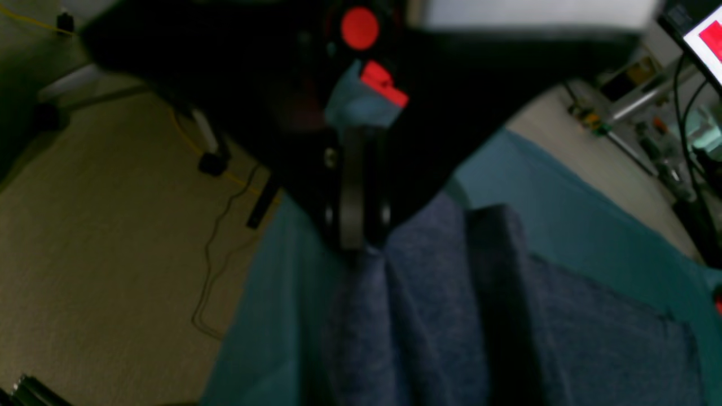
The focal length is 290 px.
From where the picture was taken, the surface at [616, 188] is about 44.2 centimetres away.
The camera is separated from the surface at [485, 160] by 24.9 centimetres.
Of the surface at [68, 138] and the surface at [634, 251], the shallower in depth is the surface at [634, 251].
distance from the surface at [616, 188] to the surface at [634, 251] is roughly 15.5 centimetres
